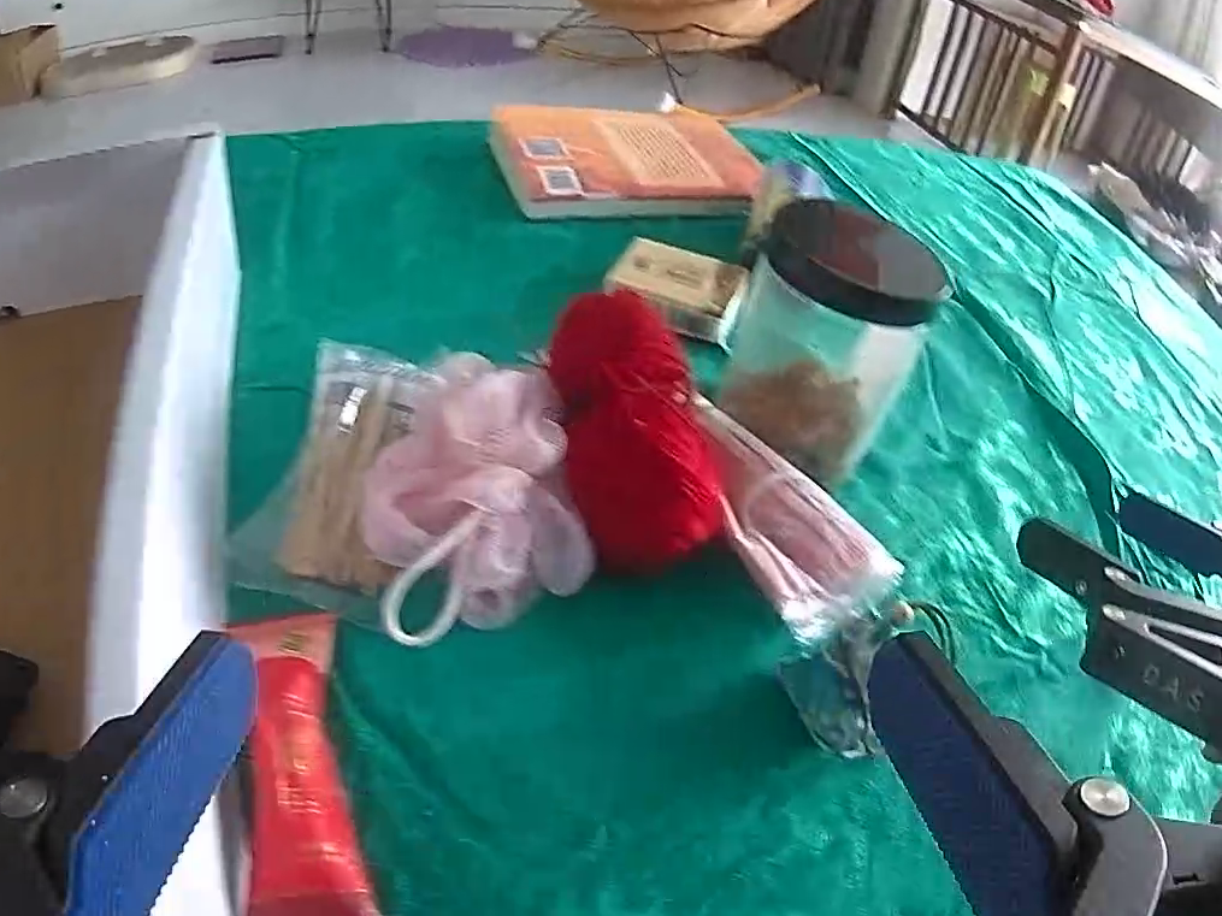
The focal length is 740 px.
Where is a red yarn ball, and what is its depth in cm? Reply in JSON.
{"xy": [638, 430], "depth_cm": 27.2}
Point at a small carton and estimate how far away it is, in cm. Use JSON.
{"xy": [674, 285], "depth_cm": 41.3}
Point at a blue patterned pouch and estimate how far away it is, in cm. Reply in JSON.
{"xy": [831, 695], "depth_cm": 24.0}
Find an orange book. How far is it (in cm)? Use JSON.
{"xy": [620, 159], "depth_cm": 53.2}
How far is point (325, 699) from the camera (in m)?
0.245
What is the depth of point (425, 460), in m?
0.259
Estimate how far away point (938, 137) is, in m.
2.160
